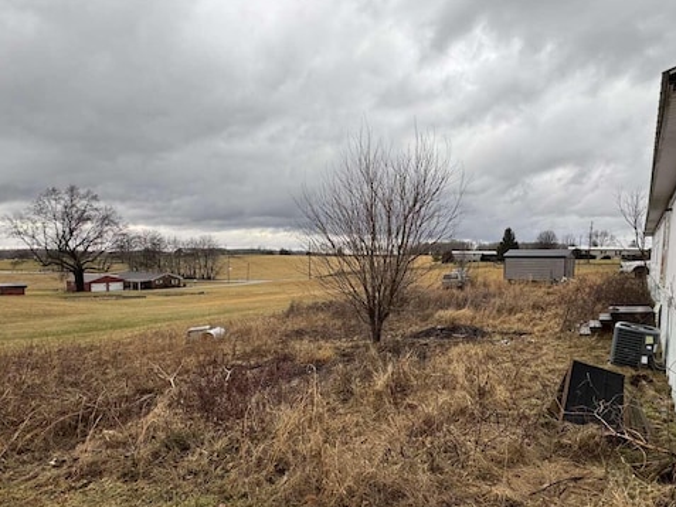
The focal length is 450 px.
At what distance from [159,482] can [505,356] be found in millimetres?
6228

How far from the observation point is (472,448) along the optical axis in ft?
11.9

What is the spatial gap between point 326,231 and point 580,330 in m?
6.31

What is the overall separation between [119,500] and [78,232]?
6051 cm

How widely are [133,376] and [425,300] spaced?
11576 mm

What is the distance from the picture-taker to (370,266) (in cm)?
916

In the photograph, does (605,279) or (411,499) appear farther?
(605,279)

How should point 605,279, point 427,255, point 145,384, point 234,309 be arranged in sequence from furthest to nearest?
point 234,309
point 605,279
point 427,255
point 145,384

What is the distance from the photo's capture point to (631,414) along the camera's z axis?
4.00 meters

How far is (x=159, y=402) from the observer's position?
5078 millimetres

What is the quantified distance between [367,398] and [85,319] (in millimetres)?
21418

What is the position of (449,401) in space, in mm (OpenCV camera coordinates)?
(1234, 1634, 4706)

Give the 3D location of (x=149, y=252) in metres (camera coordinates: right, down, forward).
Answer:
(-33.11, 0.20, 82.30)

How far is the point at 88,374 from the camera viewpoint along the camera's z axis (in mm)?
7163

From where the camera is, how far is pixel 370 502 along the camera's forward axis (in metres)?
2.96

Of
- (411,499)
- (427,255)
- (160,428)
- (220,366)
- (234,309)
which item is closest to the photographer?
(411,499)

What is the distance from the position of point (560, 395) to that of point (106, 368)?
711 centimetres

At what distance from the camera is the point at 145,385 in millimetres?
6436

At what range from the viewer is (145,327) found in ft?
56.6

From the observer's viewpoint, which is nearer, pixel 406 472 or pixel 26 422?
pixel 406 472

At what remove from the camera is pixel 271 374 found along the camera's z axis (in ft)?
23.0

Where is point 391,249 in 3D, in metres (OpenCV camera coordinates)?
(1.13, -0.05, 9.15)

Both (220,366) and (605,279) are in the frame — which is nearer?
(220,366)
